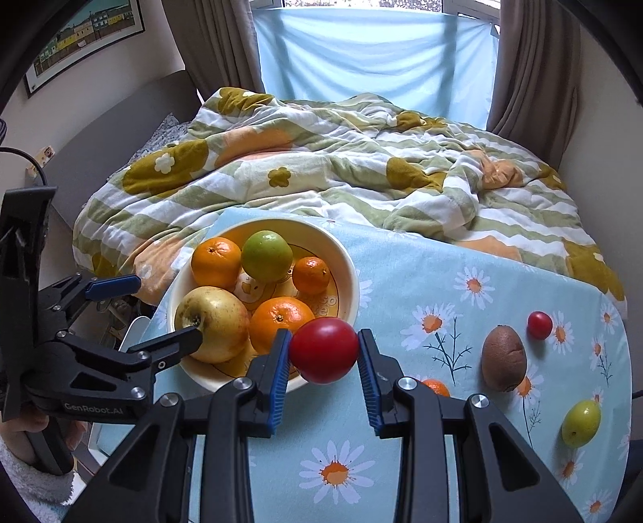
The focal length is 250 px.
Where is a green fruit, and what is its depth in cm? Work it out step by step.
Pixel: (266, 255)
Endpoints: (243, 245), (289, 267)
Size in the image = sqrt((289 - 243)**2 + (267 - 245)**2) = 51 px
True size ~ 5.2 cm
Depth = focal length * true size / size in the image = 250 * 5.2 / 51 = 25.5 cm
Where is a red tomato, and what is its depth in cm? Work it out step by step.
Pixel: (324, 347)
Endpoints: (298, 370), (352, 328)
Size in the image = sqrt((352 - 298)**2 + (370 - 328)**2) = 68 px
True size ~ 3.1 cm
Depth = focal length * true size / size in the image = 250 * 3.1 / 68 = 11.4 cm
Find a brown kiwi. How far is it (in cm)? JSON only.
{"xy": [503, 362], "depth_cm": 16.5}
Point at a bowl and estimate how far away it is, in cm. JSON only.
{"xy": [309, 240], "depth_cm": 27.4}
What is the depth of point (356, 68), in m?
0.980
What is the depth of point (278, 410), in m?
0.073
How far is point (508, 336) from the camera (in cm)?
17.7
